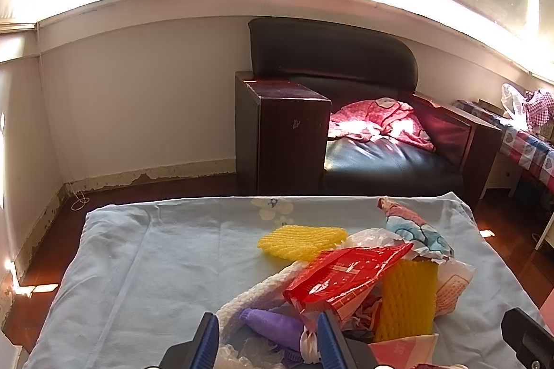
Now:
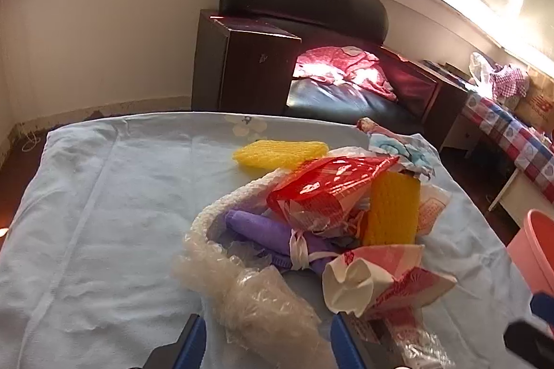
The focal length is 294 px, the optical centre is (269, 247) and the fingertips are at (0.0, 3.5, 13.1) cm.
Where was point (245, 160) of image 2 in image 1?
[268, 249]
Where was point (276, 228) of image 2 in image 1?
[289, 325]
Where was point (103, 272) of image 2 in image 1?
[132, 358]
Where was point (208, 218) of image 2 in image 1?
[225, 316]
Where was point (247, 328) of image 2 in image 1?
out of view
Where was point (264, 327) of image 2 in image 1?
out of view
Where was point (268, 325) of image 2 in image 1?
out of view
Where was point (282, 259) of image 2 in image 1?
[294, 354]
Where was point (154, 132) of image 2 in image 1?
[185, 218]
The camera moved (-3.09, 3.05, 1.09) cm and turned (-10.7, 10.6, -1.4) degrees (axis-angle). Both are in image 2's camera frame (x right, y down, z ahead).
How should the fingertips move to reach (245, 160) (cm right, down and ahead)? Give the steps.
Same point in image 1: (268, 249)
Lens distortion: small
With the camera's turn undone = (268, 249) rotated by (10.7, -10.6, 1.4) degrees = (213, 192)
Parallax in x = 213 - 245 = -32 px
Pixels from centre = 213 - 269 = -56 px
Depth = (focal length * move right - pixels from centre * move ahead) / parallax = (294 * (-3.09) - (-56) * 1.09) / (-32) = (-908.46 - (-61.04)) / (-32) = -847.42 / (-32) = 26.5 cm
Right of the camera: about -2.2 cm
Down from the camera: about -8.2 cm
Offset = (right, down, depth) - fingertips = (-2.2, -8.2, 26.5) - (0.0, 3.5, 13.1) = (-2.2, -11.7, 13.4) cm
Between the fingers? no
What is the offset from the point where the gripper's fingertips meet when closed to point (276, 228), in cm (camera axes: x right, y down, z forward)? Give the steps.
Same point in image 1: (289, 325)
Lens distortion: small
With the camera's turn undone = (289, 325) rotated by (10.7, -10.6, 1.4) degrees = (233, 268)
Parallax in x = 233 - 276 = -43 px
Pixels from centre = 233 - 269 = -36 px
Depth = (focal length * move right - pixels from centre * move ahead) / parallax = (294 * (-3.09) - (-36) * 1.09) / (-43) = (-908.46 - (-39.24)) / (-43) = -869.22 / (-43) = 20.2 cm
Right of the camera = (x - centre x) * depth / focal length = (276 - 269) * 20.2 / 294 = 0.5 cm
Down from the camera = (y - centre y) * depth / focal length = (228 - 247) * 20.2 / 294 = -1.3 cm
Offset = (right, down, depth) - fingertips = (0.5, -1.3, 20.2) - (0.0, 3.5, 13.1) = (0.5, -4.8, 7.1) cm
Between the fingers? no
